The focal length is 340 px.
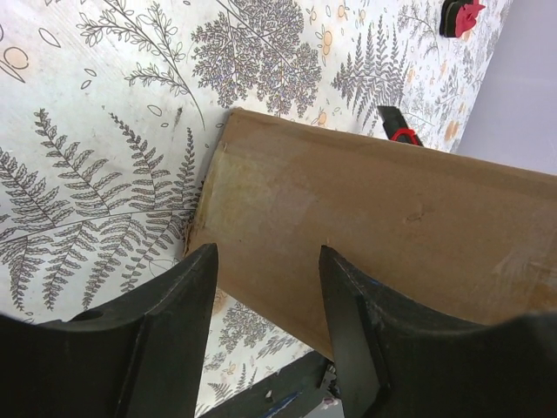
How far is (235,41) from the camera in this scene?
19.2 cm

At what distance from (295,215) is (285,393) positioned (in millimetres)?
342

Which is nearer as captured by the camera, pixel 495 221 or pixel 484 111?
pixel 495 221

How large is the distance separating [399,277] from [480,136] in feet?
2.314

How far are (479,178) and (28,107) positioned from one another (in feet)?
0.561

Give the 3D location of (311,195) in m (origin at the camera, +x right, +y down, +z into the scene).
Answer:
(0.019, -0.008, 0.161)

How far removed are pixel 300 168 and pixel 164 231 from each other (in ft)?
0.291

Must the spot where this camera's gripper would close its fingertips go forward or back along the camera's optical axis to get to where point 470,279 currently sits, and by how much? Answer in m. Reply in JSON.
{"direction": "back", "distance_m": 0.030}

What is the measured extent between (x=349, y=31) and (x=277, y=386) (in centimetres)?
37.5

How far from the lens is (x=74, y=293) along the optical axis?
16.8 centimetres

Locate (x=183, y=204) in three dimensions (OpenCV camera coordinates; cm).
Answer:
(-5.2, -0.5, 20.3)

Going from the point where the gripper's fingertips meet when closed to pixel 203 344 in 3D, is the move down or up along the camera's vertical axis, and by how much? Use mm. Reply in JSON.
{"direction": "down", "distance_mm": 31}

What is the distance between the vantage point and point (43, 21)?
12.5 centimetres

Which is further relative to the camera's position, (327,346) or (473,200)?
(327,346)

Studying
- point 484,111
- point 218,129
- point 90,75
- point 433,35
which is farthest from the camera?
point 484,111

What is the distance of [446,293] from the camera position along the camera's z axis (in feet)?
0.404

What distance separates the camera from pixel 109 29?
142 millimetres

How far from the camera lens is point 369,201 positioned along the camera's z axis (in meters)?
0.144

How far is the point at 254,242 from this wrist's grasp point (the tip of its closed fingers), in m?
0.030

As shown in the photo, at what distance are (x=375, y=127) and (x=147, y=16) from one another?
10.71 inches

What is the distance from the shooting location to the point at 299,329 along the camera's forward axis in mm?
156

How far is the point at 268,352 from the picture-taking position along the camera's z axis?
0.348 meters

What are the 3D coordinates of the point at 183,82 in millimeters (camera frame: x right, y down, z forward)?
(-46, -67, 176)

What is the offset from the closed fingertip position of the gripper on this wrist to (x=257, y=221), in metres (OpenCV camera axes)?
(-0.006, -0.013, 0.029)

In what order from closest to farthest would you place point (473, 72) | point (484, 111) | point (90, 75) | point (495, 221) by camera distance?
point (495, 221) → point (90, 75) → point (473, 72) → point (484, 111)

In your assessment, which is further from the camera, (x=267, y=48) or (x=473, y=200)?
(x=267, y=48)

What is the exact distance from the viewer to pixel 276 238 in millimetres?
170
